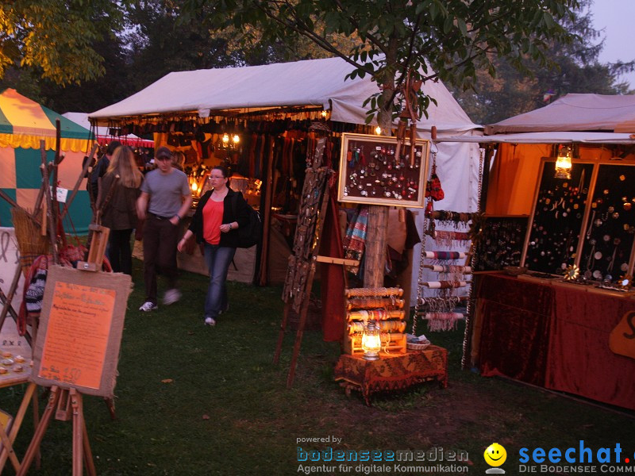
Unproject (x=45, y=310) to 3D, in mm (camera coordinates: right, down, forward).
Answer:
(-1353, 361, 3086)

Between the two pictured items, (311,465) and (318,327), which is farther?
(318,327)

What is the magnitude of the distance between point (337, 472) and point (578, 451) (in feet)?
5.58

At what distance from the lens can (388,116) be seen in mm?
5221

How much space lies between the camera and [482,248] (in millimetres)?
5715

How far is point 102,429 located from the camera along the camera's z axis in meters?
4.05

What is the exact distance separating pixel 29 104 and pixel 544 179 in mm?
10767

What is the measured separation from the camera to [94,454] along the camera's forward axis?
3.74m

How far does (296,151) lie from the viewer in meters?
9.27

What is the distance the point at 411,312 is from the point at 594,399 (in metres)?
2.95

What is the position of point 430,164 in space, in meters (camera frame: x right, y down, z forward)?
(1.47, -0.95, 8.09)

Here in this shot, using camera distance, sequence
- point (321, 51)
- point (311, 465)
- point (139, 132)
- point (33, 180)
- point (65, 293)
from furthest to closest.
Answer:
point (321, 51), point (33, 180), point (139, 132), point (311, 465), point (65, 293)

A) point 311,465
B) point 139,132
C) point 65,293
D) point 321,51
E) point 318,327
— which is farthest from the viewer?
point 321,51

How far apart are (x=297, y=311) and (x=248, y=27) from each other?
11930 mm

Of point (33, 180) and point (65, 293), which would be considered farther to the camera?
point (33, 180)

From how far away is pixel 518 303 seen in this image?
5.45 metres

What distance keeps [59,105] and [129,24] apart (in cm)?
479

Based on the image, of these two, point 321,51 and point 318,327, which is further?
point 321,51

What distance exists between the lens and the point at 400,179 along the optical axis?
4.92m

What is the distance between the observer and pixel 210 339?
6208 mm

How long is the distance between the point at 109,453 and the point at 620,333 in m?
3.77

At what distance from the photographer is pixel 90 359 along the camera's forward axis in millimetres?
3043

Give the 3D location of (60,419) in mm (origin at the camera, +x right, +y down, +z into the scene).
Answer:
(-1274, 899, 3077)
